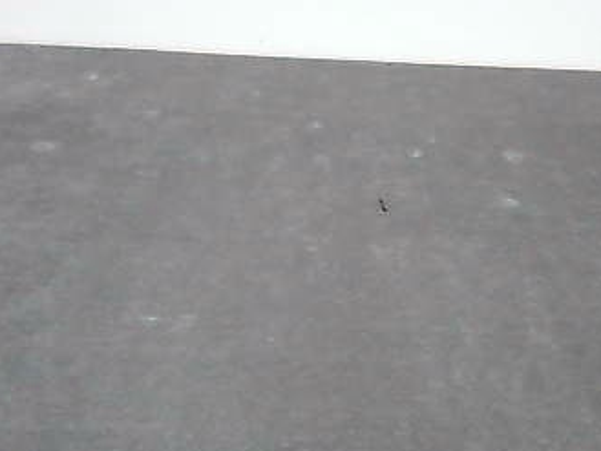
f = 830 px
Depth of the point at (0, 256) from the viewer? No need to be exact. about 16 inches
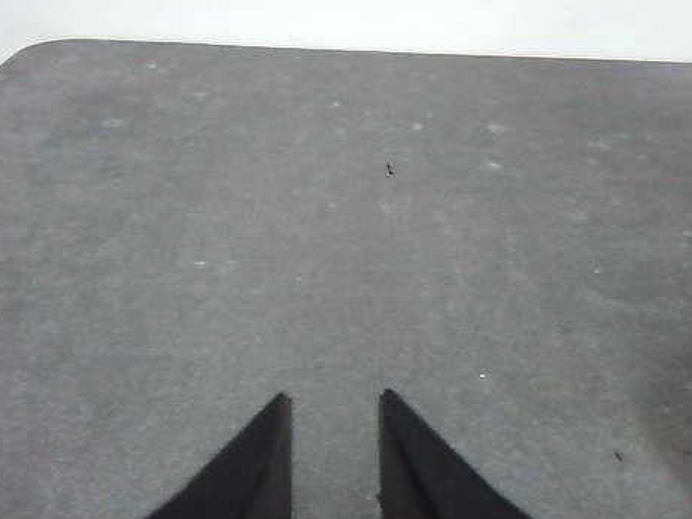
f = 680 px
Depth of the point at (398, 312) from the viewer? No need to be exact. about 13 inches
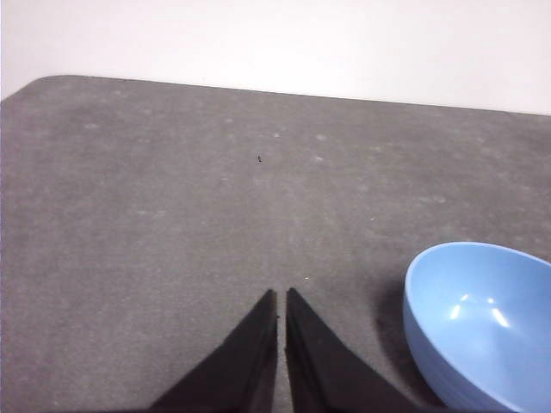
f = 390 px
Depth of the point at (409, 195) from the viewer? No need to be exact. about 17 inches
